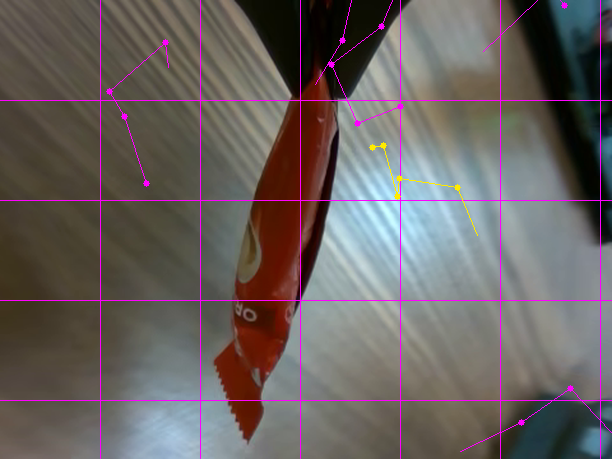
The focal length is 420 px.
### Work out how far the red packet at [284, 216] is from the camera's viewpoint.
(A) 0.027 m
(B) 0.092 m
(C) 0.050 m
B

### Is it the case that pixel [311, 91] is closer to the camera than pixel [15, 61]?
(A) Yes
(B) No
A

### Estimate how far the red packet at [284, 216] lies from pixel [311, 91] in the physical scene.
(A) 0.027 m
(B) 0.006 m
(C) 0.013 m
A

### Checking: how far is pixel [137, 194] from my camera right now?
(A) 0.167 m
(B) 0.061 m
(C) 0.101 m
A

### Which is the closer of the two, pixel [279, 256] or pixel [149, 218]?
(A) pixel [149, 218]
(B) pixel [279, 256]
B

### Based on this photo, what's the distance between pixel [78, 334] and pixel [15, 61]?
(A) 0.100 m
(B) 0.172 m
A

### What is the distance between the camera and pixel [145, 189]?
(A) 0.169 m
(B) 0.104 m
A

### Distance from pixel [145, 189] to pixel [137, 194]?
0.004 m

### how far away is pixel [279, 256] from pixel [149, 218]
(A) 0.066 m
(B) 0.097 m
B

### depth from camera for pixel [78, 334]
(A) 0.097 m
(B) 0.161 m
B

